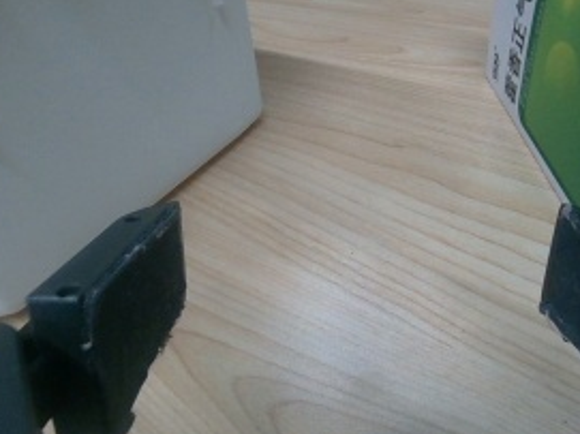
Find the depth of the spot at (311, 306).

157 millimetres

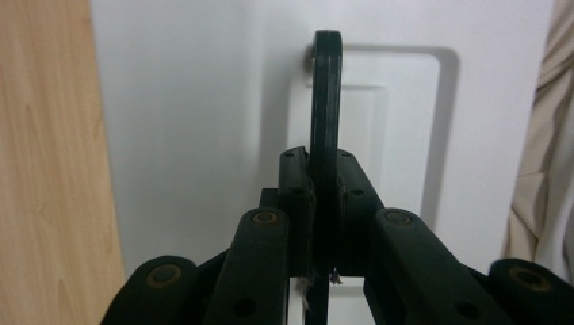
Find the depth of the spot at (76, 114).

260 millimetres

